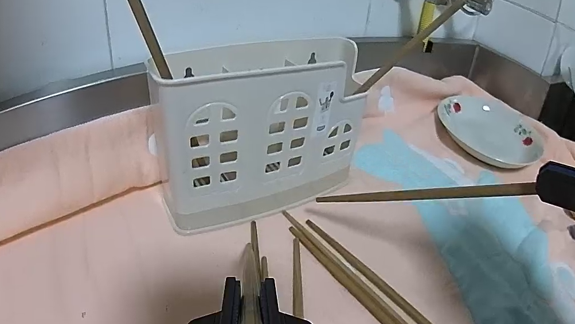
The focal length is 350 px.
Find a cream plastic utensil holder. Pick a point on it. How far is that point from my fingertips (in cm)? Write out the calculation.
Where the fingertips would meet: pixel (249, 292), depth: about 13.1 cm
Cream plastic utensil holder: pixel (254, 127), depth: about 26.2 cm
Ahead = object depth - fingertip depth = 26.2 - 13.1 = 13.1 cm
Right of the fingertips: about 0.4 cm
Down from the fingertips: about -8.9 cm
Straight-line distance = sqrt(ahead^2 + right^2 + down^2) = sqrt(13.1^2 + 0.4^2 + (-8.9)^2) = 15.8 cm
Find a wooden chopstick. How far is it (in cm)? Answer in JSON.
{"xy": [344, 252], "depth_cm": 29.3}
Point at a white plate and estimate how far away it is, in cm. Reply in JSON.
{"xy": [493, 132], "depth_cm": 46.0}
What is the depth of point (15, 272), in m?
0.259
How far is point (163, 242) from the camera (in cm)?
29.8
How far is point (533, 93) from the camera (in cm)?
45.9
